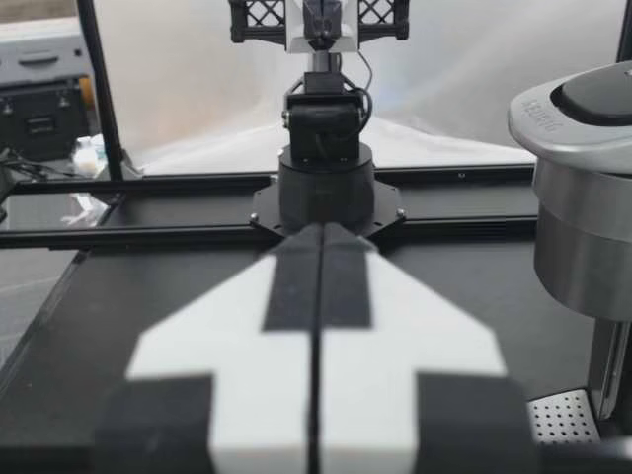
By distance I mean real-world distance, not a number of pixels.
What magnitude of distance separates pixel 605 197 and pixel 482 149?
755 millimetres

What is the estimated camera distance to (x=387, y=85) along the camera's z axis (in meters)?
1.006

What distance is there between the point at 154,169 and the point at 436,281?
0.526 m

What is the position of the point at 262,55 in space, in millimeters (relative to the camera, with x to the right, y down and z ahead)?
(-79, -296, 977)

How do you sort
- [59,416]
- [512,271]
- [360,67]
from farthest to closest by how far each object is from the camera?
[360,67], [512,271], [59,416]

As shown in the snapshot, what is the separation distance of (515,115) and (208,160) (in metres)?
0.762

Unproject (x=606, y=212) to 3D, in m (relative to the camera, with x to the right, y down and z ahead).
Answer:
(0.142, -0.016, 0.303)

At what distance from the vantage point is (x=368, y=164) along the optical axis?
766mm

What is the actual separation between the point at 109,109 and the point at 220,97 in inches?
6.83

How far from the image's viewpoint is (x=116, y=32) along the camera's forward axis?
927 mm

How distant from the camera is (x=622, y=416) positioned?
0.445 meters

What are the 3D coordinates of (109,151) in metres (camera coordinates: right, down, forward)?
(-0.324, -0.151, 0.999)

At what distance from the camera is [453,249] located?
2.551 feet

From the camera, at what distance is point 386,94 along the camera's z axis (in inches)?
39.94

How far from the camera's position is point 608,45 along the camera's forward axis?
2.866 ft

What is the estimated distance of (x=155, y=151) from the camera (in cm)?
103.2

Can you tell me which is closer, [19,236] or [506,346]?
[506,346]

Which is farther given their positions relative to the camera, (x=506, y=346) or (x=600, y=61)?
(x=600, y=61)

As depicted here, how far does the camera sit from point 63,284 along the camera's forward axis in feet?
2.382

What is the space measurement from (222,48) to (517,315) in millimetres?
602

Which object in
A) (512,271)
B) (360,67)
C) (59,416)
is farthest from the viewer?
(360,67)

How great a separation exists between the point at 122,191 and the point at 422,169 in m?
0.455
